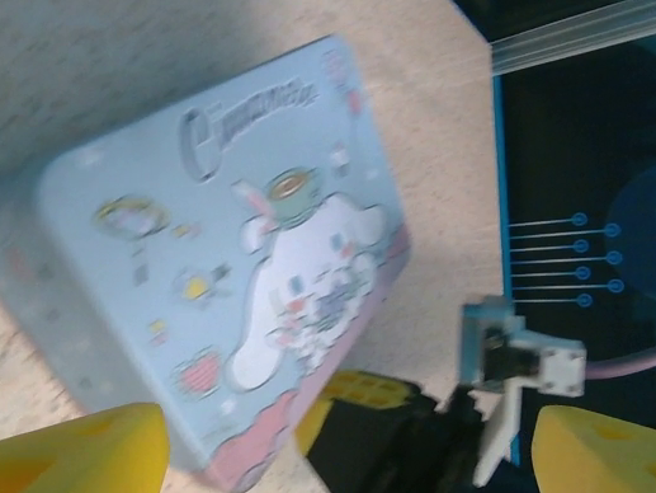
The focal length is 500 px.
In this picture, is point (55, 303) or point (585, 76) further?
point (585, 76)

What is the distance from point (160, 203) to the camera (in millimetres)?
154

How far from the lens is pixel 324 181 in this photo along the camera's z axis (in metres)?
0.222

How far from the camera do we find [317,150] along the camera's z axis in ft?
0.725

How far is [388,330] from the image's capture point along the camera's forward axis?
1.336 feet

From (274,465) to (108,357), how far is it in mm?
171

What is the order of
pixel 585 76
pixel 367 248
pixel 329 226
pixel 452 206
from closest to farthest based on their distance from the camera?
pixel 329 226, pixel 367 248, pixel 452 206, pixel 585 76

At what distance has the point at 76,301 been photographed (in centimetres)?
14.3

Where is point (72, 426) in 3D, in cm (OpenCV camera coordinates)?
(-4.1, 2.9, 8.0)

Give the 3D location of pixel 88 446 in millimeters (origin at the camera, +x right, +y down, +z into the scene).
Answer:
(-35, 30, 73)

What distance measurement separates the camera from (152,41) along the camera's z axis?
245mm

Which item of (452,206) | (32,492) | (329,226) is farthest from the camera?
(452,206)

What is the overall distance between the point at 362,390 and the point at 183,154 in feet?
0.515

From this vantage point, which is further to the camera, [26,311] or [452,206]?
[452,206]

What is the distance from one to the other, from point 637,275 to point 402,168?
0.386 m

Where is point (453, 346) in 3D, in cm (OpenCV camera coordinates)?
(13.1, 10.4, 51.0)

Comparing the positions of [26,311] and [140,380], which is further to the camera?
[26,311]

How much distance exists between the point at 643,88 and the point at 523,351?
59.1 centimetres

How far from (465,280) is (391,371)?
186 mm

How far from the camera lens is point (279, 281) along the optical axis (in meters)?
0.197

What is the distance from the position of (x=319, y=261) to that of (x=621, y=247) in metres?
0.569

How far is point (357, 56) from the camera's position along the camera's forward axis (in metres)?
0.400

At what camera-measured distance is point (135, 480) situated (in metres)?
0.082
